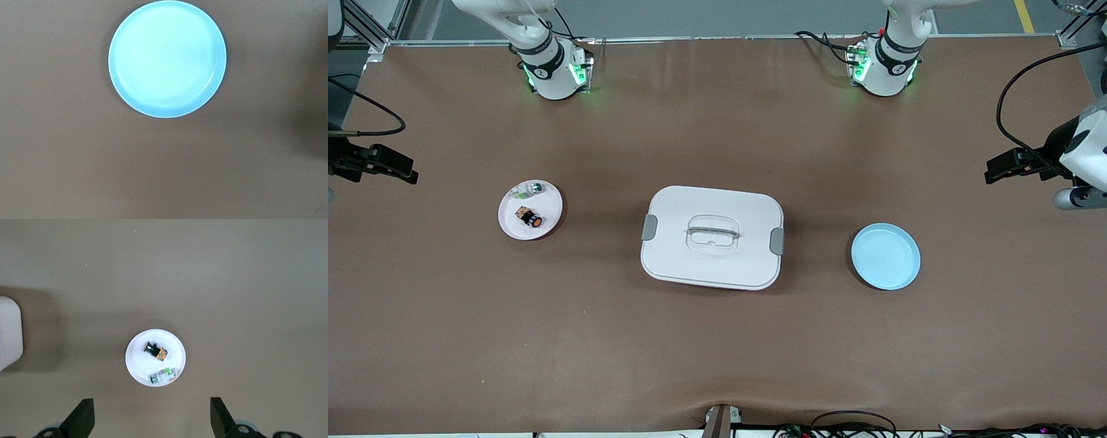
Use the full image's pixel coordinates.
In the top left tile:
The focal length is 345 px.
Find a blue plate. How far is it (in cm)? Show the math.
Location: (166, 59)
Edge pixels: (108, 59), (226, 59)
Apparent size = 226 - 108 = 118 px
Actual size ≈ 18.6 cm
Distance from the camera = focal length · actual size / apparent size = 345 · 18.6 / 118 = 54.4 cm
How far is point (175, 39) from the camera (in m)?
0.544
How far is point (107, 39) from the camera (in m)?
0.553
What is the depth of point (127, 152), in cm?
60.4
